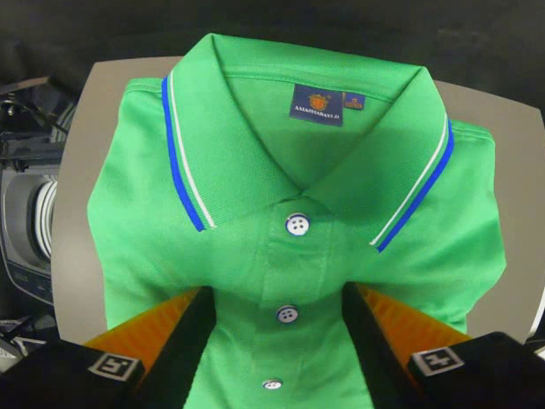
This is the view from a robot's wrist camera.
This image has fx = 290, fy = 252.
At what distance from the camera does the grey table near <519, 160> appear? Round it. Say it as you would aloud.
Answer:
Twenty-one centimetres.
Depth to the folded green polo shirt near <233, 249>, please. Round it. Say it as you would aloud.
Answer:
Sixteen centimetres.
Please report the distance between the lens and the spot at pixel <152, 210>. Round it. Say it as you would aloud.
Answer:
Sixteen centimetres.
